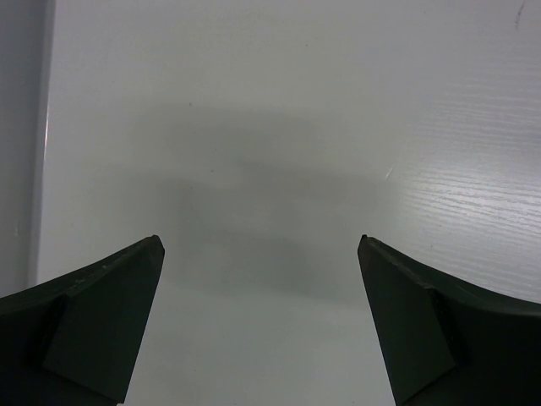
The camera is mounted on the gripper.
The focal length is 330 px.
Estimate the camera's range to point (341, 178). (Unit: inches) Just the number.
8.7

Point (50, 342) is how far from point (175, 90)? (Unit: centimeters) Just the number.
21.0

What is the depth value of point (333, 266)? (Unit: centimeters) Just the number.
22.5

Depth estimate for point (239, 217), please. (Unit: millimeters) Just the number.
241

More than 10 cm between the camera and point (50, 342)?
no

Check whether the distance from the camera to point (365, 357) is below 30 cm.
yes

